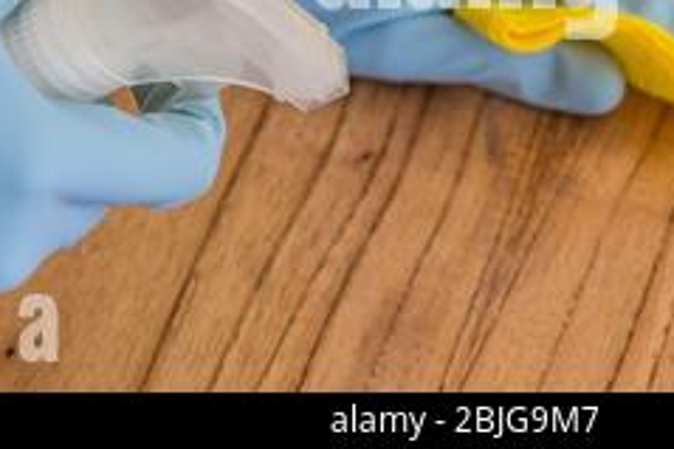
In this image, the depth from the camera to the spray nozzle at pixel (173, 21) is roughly 647 millimeters.
